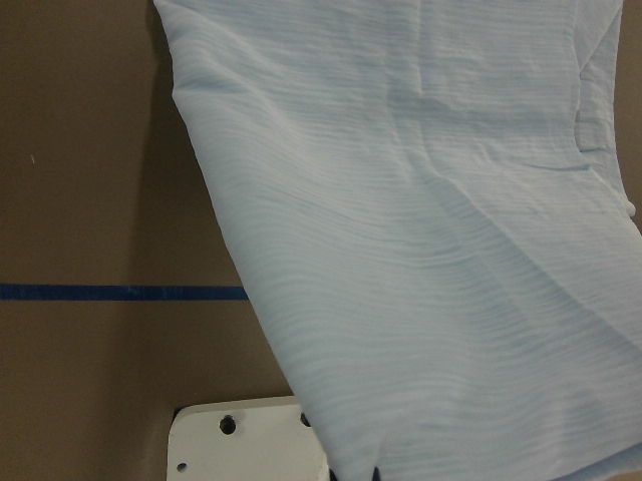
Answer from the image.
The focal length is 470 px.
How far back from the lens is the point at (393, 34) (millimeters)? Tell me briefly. Roughly 334 millimetres.
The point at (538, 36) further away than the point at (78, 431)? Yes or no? yes
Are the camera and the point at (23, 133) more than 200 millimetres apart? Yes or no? yes
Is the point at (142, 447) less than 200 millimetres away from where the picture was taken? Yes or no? no
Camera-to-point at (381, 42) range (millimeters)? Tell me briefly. It's 332 millimetres away.
